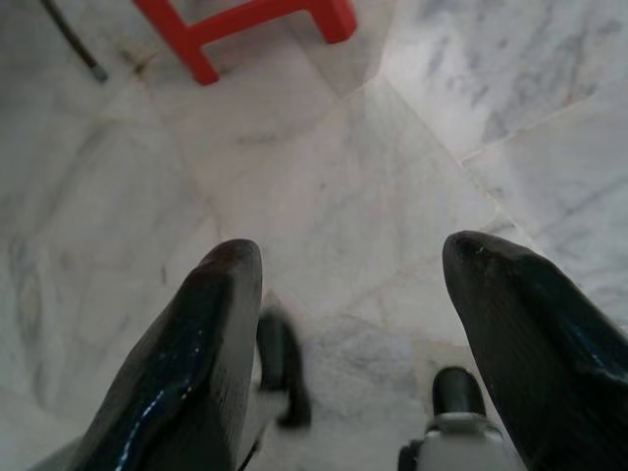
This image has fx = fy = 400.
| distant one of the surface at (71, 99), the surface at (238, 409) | The surface at (71, 99). |
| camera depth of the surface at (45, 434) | 85.3 cm. |
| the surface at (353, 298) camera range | 66.1 cm. |
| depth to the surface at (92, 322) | 84.9 cm. |
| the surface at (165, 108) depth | 85.6 cm. |
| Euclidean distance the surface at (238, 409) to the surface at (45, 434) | 104.8 cm. |
